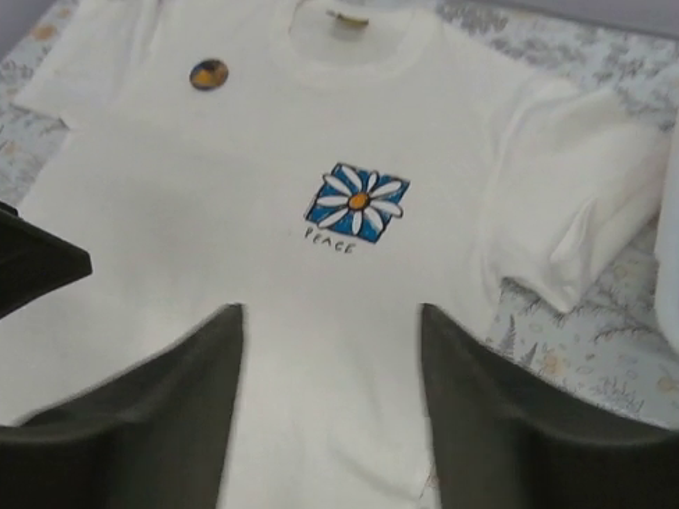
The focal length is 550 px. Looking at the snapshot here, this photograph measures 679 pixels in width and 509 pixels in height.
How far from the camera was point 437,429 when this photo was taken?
0.125 metres

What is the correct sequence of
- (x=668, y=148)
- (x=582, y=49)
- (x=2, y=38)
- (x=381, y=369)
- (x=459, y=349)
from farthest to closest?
(x=2, y=38) > (x=582, y=49) > (x=668, y=148) > (x=381, y=369) > (x=459, y=349)

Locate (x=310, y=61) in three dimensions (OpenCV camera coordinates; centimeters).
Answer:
(-3.1, -20.9, 59.0)

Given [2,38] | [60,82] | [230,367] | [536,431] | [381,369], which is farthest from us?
[2,38]

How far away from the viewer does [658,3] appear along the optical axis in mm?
520

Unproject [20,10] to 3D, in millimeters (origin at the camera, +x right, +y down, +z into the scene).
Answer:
(-447, -342, 750)

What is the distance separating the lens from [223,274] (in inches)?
19.35

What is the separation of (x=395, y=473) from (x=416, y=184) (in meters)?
0.246

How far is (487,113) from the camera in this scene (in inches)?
20.38

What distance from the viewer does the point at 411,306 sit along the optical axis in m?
0.445

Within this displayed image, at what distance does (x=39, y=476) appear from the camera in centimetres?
4.9

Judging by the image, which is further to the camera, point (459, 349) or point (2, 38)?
point (2, 38)

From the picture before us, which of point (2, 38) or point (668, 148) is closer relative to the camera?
point (668, 148)

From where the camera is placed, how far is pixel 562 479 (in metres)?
0.057

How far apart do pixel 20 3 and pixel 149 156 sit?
390 mm

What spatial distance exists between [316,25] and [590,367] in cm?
45.5

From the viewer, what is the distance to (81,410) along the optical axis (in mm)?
77

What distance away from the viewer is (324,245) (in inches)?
19.11

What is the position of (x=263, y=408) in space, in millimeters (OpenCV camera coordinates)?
(-60, 121, 430)

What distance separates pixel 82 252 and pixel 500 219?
33.2 centimetres

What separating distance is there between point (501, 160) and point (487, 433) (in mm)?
439

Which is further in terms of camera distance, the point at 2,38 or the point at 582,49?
the point at 2,38
